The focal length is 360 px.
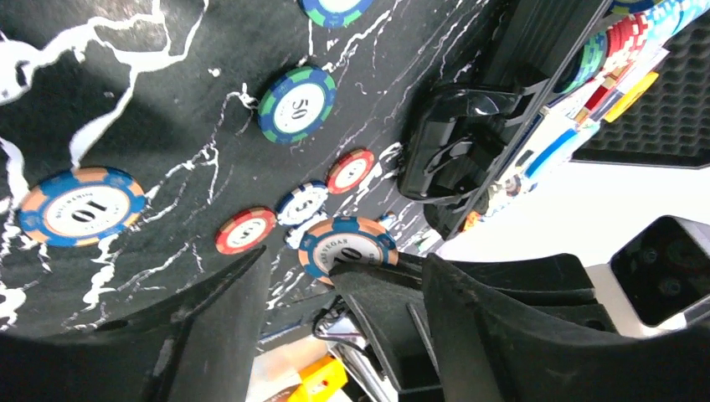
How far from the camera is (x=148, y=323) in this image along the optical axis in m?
0.066

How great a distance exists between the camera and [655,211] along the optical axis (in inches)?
25.56

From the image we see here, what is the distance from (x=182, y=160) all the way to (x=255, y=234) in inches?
3.57

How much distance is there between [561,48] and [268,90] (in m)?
0.163

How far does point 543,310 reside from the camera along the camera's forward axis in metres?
0.157

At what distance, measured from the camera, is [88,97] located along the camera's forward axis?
0.110 metres

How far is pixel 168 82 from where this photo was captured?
122mm

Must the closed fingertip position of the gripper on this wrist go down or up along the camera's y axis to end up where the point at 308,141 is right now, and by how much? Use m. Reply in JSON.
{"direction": "up", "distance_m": 0.052}

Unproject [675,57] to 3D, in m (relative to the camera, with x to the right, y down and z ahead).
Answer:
(0.335, -0.151, 0.367)

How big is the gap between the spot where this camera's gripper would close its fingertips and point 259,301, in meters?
0.047

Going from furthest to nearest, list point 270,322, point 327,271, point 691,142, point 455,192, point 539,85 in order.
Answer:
point 691,142 → point 270,322 → point 455,192 → point 539,85 → point 327,271

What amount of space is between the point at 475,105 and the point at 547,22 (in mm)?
57

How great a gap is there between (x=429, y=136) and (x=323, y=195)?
83mm

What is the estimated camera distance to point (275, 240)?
26.4 cm

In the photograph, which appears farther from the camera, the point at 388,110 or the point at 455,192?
the point at 455,192

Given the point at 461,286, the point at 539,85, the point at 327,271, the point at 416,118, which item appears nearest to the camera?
the point at 461,286

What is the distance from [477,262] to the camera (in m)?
0.175

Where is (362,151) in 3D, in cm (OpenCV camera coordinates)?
(0.9, -3.5, 23.9)

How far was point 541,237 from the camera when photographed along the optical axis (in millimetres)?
728

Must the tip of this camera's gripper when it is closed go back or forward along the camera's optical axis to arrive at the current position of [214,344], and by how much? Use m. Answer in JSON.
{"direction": "back", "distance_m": 0.073}

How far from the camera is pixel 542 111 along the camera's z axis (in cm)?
24.8

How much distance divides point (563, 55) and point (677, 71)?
0.302 m

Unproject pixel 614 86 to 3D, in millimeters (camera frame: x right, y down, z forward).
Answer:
(227, -101, 305)

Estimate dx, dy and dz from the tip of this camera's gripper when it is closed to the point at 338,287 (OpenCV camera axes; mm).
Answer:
(-2, 17, 0)

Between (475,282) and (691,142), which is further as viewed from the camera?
(691,142)

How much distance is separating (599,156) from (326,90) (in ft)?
1.571
